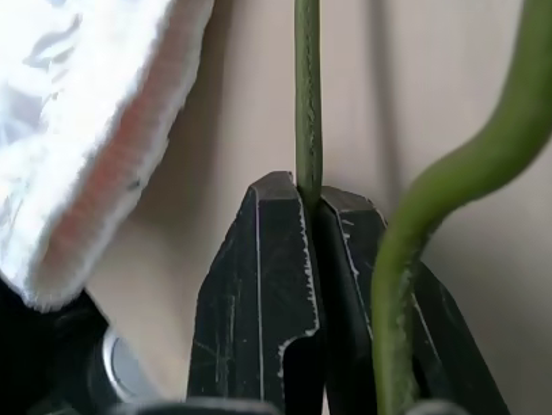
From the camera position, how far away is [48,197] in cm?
10.4

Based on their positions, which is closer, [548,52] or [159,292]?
[548,52]

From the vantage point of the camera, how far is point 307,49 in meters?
0.10

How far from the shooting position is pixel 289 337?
5.9 cm

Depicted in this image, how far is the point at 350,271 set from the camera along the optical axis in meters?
0.07

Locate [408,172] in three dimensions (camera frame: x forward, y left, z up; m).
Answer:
(0.096, -0.024, 0.006)

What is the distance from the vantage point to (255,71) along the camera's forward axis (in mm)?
109

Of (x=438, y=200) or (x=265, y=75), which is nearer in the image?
(x=438, y=200)

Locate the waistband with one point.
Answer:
(92, 84)

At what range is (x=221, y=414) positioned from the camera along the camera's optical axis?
5.1cm

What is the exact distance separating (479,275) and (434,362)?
36mm

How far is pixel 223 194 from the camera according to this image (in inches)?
4.66

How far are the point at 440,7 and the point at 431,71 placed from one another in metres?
0.01

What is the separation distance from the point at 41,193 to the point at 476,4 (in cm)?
8.8

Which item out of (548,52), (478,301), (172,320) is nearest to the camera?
(548,52)

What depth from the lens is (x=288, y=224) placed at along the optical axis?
0.07m

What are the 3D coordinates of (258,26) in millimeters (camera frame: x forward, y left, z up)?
(107, 4, 37)

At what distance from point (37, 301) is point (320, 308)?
7.4 cm
